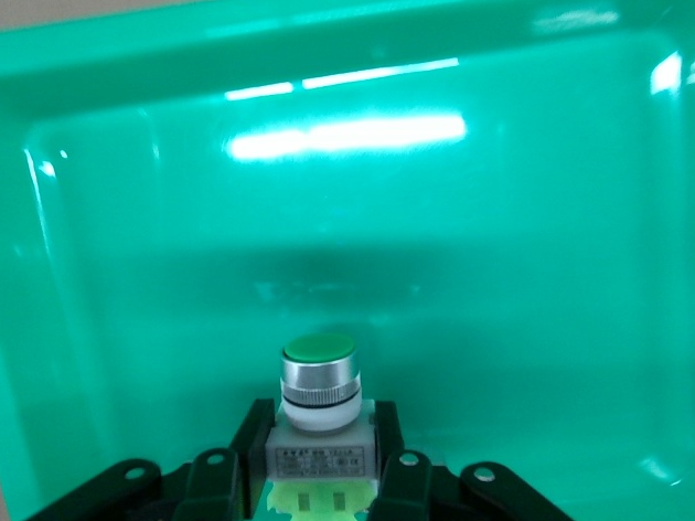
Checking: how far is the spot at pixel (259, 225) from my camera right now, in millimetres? Approx. 191 millimetres.
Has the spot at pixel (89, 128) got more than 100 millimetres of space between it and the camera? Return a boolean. True
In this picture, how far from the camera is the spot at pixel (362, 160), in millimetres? Approx. 188 millimetres.
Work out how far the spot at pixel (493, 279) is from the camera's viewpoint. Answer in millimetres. Approx. 195 millimetres.
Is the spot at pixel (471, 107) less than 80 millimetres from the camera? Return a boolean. False
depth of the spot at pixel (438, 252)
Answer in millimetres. Approx. 193 millimetres.
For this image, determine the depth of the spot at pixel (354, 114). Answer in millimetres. Approx. 185 millimetres.
